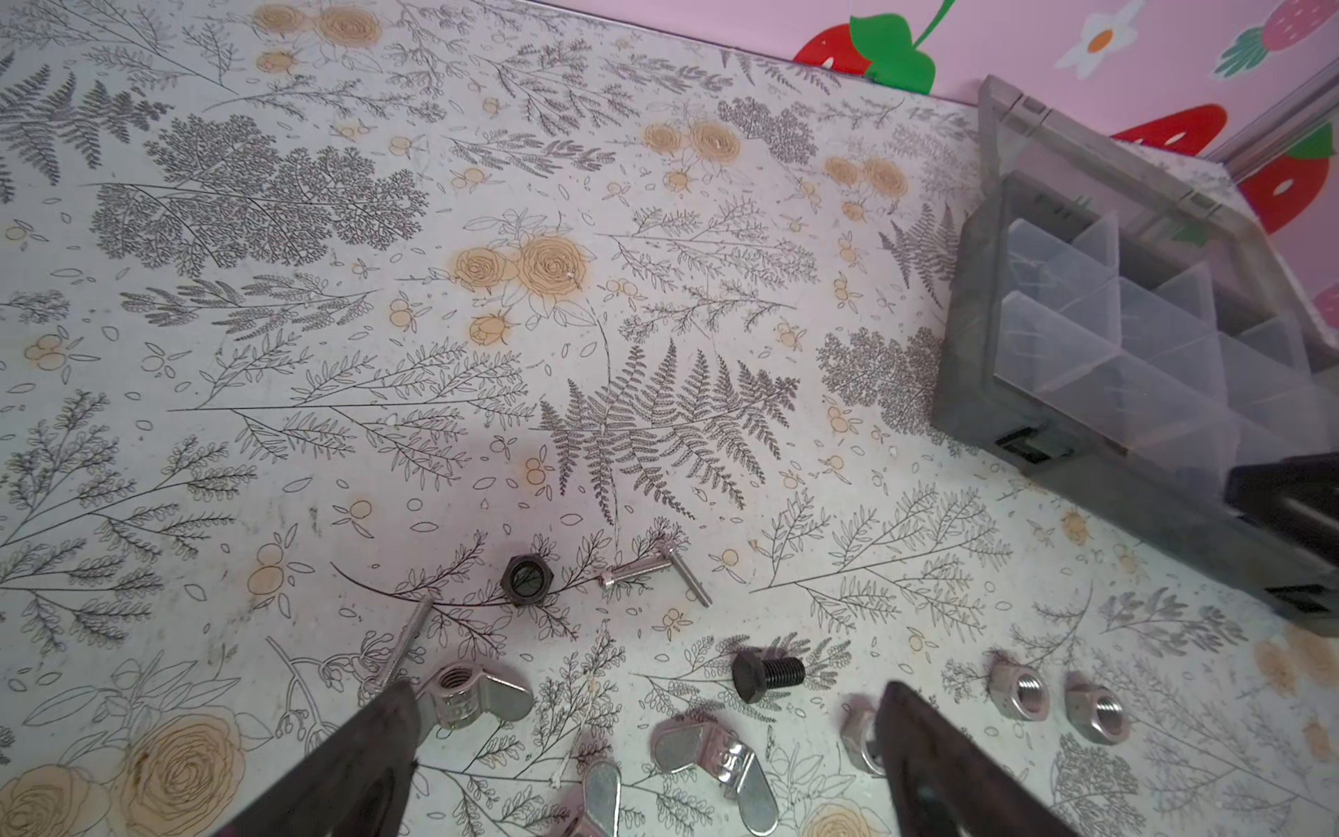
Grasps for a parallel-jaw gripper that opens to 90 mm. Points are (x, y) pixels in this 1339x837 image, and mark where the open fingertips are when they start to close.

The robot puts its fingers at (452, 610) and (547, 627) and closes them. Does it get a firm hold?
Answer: No

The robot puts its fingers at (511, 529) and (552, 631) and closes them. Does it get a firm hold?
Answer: Yes

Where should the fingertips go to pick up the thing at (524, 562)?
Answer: [[481, 605], [570, 557]]

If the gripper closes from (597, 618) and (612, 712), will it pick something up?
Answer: No

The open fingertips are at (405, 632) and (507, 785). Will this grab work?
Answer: Yes

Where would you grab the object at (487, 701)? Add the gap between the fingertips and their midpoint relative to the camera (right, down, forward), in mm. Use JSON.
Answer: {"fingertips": [[472, 640], [477, 743]], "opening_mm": 36, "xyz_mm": [-74, 99, 193]}

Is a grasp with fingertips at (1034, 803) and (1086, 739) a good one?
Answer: No

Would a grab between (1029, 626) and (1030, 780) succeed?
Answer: Yes

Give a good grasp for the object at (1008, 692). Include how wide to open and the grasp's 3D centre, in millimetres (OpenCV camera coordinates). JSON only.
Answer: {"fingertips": [[1004, 640], [1024, 748]], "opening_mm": 47, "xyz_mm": [185, 125, 241]}

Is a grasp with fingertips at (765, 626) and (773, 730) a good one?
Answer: Yes

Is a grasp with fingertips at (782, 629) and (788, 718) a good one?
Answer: Yes

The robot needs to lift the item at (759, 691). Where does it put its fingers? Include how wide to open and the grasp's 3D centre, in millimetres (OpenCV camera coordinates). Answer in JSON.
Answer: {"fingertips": [[763, 626], [770, 730]], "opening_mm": 41, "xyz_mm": [52, 106, 218]}

